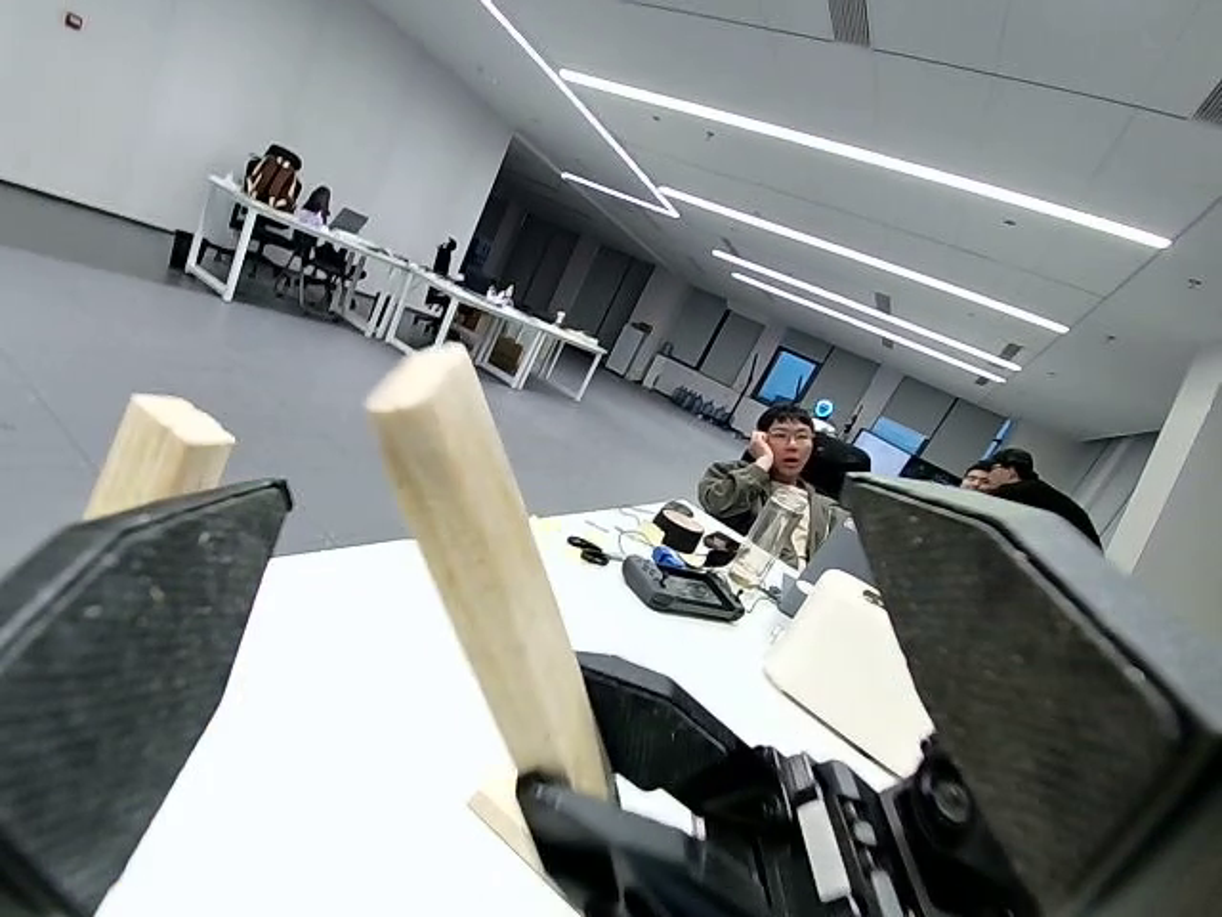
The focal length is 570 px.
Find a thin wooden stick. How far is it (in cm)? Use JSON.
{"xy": [455, 488], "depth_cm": 12.4}
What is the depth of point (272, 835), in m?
0.325
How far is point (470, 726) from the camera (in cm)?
47.0
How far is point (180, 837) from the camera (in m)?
0.302
